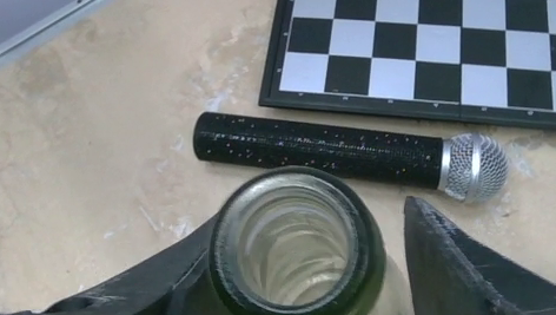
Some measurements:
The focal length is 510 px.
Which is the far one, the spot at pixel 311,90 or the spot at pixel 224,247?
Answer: The spot at pixel 311,90
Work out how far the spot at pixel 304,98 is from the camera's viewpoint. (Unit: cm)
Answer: 40.6 cm
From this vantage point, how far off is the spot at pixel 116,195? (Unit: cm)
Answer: 42.3 cm
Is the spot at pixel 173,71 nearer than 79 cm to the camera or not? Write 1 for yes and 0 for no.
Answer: 1
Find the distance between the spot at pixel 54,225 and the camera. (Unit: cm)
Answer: 42.0 cm
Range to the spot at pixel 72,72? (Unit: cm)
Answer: 47.1 cm
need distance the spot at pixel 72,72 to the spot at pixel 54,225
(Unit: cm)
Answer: 13.9 cm
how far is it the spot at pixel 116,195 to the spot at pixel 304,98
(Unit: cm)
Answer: 16.8 cm
